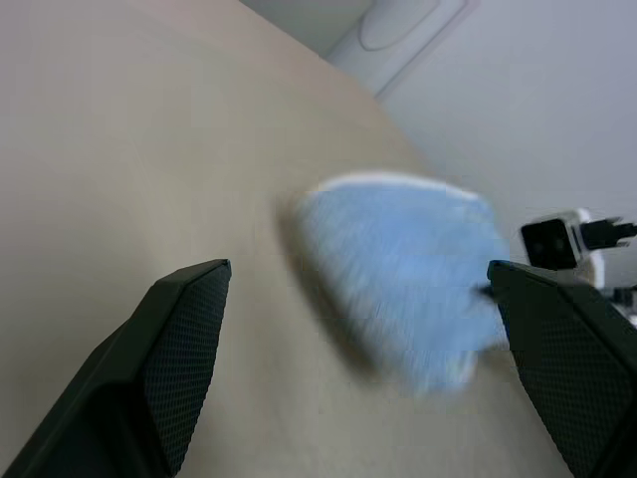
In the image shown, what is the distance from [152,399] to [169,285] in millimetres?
23

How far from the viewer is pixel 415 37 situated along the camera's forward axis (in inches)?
36.00

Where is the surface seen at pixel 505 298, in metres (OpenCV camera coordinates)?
(0.046, 0.014, 0.096)

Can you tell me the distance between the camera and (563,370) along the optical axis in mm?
71

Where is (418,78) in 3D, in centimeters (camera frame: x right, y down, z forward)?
(23.4, -38.1, 91.5)

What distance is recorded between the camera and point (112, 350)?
61 millimetres

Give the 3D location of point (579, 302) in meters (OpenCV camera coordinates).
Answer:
(0.046, 0.011, 0.069)

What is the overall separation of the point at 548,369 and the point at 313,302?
0.533 feet

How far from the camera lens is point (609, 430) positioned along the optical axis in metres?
0.06

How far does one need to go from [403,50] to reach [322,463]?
3.133 feet

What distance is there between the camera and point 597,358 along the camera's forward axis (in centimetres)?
6.2

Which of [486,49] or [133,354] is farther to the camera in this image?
[486,49]

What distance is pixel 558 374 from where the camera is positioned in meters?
0.07

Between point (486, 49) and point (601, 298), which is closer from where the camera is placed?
point (601, 298)

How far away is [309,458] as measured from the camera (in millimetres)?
175

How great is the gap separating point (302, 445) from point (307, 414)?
0.60 inches

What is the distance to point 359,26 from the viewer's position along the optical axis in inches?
38.42

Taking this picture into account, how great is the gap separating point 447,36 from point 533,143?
1.027ft

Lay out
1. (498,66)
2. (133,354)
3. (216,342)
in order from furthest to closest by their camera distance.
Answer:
(498,66) → (216,342) → (133,354)

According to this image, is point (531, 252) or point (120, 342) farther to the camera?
point (531, 252)

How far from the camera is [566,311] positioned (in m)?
0.07

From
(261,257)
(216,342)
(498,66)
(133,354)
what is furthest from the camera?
(498,66)

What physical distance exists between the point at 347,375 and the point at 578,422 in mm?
159
